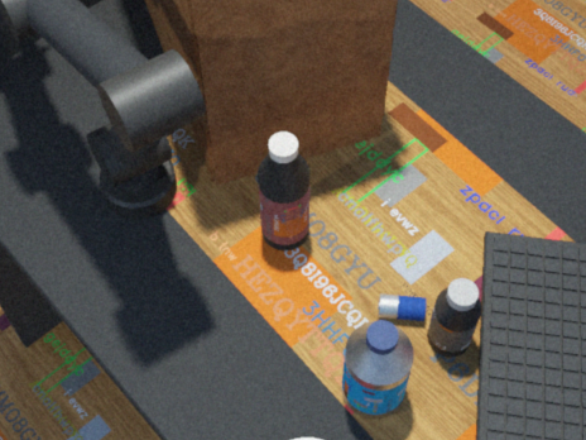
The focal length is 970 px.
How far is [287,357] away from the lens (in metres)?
1.067

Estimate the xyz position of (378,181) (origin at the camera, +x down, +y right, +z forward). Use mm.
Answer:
(-47, 103, 1180)

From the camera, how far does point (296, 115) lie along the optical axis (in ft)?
3.652

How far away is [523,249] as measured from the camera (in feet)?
3.651

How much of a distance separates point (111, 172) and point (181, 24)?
181 mm

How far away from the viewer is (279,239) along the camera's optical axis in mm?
1110

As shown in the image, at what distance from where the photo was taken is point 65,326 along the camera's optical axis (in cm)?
186.1

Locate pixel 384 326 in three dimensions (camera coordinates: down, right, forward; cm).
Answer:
(10.1, 8.7, 93.1)

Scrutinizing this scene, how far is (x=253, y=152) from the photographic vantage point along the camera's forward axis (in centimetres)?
114.5

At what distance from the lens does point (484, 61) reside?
127.3 cm

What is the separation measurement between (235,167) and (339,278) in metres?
0.183

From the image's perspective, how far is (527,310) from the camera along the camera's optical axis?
1.075m
